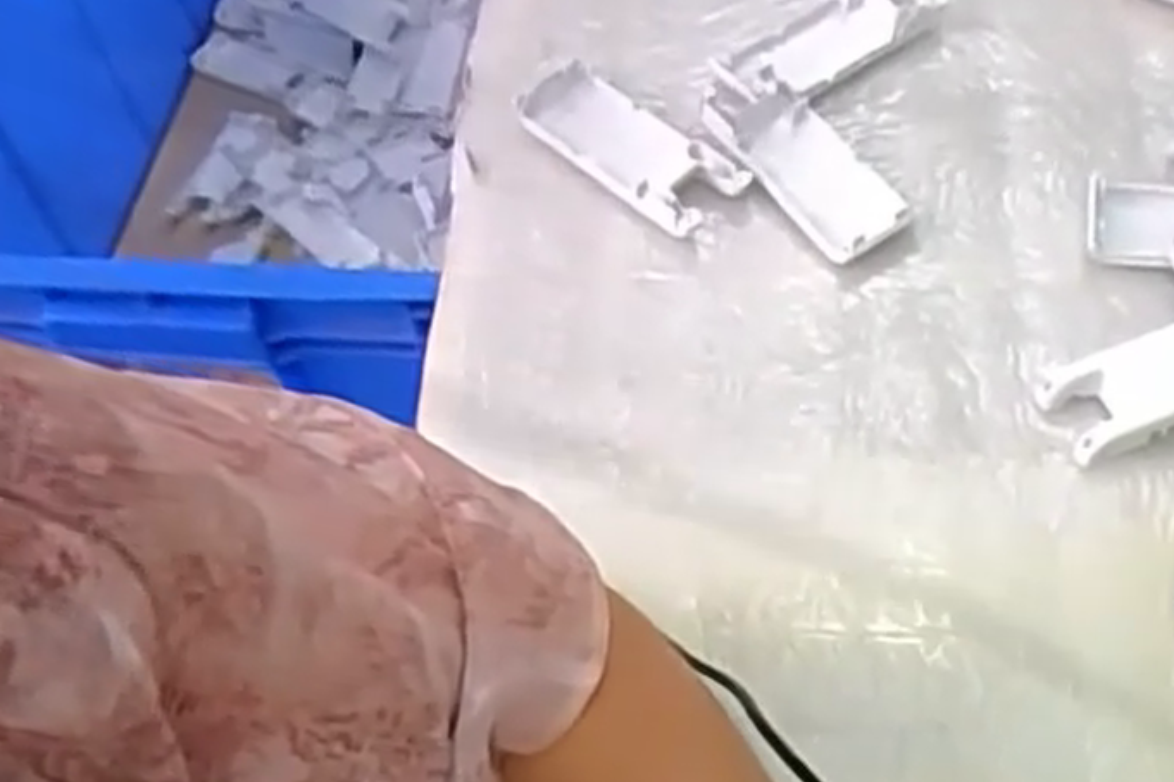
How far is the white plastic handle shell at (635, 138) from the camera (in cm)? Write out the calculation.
Edges: (521, 97), (703, 219)
Real size ≈ 9.2 cm
Size in the image = √((703 - 521)² + (219 - 97)²) = 219 px
Focal length ≈ 1310 px
Distance from the camera = focal length · real size / size in the image = 1310 · 9.2 / 219 = 55.0 cm
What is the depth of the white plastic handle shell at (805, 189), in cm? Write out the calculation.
Edges: (718, 91), (875, 248)
Real size ≈ 9.1 cm
Size in the image = √((875 - 718)² + (248 - 91)²) = 222 px
Distance from the camera = focal length · real size / size in the image = 1310 · 9.1 / 222 = 53.7 cm
